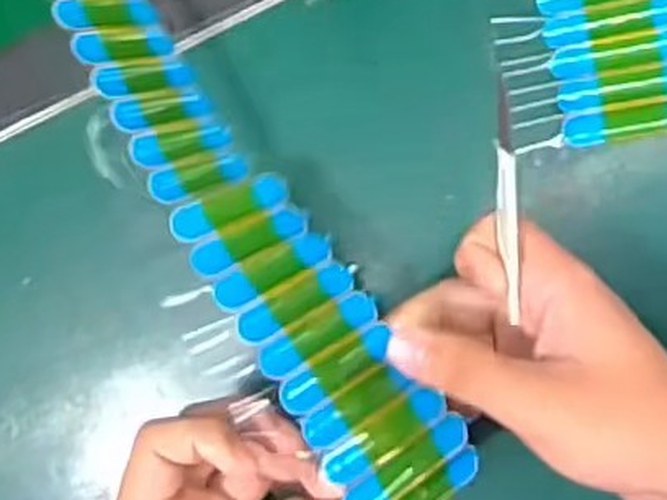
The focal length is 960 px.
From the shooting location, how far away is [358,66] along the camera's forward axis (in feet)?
1.50

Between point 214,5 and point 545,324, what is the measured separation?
219 mm

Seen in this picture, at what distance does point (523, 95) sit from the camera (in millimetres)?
443

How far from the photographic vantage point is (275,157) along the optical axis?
456 millimetres

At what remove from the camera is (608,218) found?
438mm

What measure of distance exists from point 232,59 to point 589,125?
0.17 metres

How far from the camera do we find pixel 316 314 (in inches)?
15.47

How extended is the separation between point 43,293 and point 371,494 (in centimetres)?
19.9

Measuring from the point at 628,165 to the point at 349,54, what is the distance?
0.14 meters

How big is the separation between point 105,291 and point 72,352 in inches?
1.34

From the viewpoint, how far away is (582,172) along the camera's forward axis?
0.44 meters

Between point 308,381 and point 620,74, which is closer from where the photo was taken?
point 308,381

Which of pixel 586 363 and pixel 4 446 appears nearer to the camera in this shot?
pixel 586 363

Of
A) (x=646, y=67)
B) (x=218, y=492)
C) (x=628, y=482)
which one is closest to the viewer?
(x=628, y=482)

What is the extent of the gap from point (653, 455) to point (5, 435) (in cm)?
30.1

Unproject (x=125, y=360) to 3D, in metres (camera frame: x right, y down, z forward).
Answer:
(-0.102, 0.054, 0.467)

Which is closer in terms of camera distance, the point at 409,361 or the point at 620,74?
the point at 409,361

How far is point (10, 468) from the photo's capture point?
0.47 m

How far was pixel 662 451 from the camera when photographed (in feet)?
1.10

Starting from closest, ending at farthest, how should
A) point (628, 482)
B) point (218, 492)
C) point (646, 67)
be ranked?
1. point (628, 482)
2. point (218, 492)
3. point (646, 67)

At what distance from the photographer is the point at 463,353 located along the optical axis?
0.35 m

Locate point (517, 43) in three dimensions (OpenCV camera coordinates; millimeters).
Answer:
(84, -95, 446)

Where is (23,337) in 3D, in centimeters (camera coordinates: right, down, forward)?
(-15.3, 4.3, 46.8)
